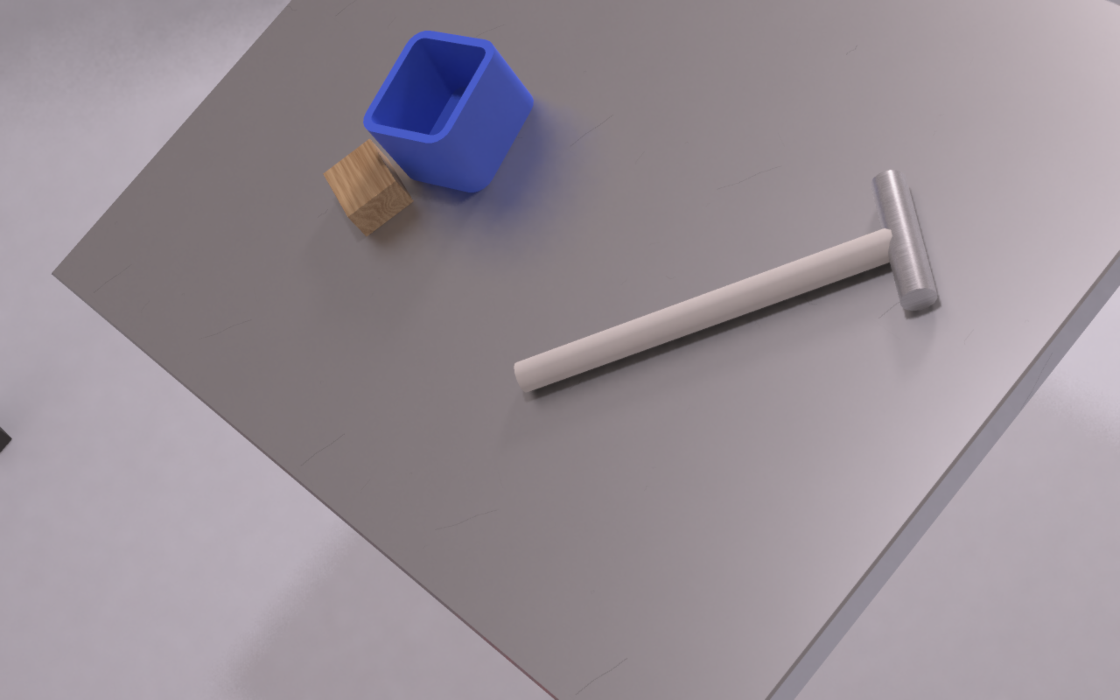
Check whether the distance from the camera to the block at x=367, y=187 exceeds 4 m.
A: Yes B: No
B
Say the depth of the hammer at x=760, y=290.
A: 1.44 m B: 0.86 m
A
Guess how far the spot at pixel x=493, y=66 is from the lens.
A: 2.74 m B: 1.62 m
B
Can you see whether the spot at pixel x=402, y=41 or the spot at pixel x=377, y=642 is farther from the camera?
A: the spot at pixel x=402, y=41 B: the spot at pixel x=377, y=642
B
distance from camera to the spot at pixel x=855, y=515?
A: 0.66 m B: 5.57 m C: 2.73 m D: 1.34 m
D
